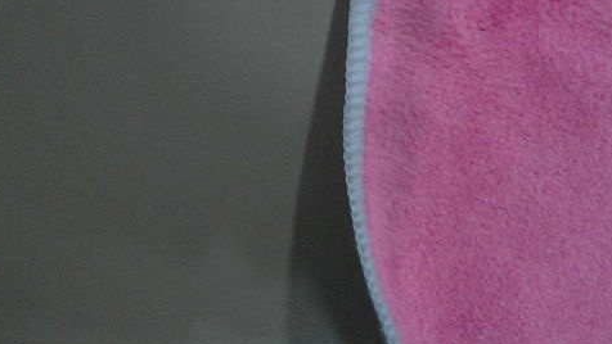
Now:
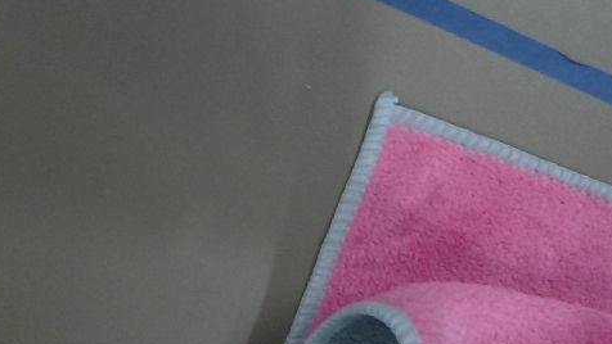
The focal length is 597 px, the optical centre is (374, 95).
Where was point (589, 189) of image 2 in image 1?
out of view
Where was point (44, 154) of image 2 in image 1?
out of view
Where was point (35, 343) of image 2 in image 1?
out of view
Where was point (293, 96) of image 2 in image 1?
out of view
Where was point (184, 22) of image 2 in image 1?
out of view
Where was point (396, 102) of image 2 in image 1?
out of view
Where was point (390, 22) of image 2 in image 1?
out of view
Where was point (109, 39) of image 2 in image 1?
out of view
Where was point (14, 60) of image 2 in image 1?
out of view
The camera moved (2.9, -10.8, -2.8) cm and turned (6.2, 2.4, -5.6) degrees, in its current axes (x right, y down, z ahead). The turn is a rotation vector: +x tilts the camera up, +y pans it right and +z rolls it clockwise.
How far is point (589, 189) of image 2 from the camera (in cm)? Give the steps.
In image 1: out of view, so can't triangulate
Depth ≈ 21.7 cm
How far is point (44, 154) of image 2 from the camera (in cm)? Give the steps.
In image 1: out of view, so can't triangulate
Depth ≈ 17.6 cm
